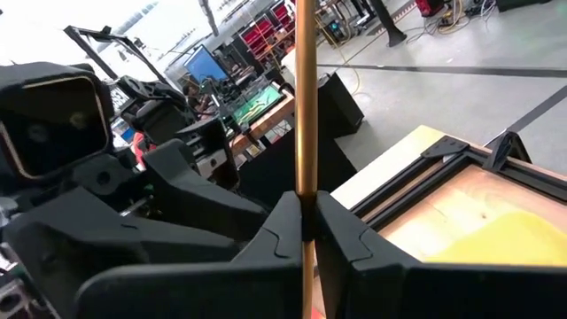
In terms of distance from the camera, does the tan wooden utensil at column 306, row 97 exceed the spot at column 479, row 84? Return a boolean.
False
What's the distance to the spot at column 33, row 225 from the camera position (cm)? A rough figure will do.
Somewhere near 10 centimetres.
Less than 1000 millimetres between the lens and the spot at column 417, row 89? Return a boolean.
False
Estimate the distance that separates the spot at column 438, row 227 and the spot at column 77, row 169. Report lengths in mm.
Somewhere around 455 millimetres.
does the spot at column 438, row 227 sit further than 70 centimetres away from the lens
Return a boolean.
False
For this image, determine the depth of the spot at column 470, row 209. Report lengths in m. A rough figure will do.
That's 0.42 metres.
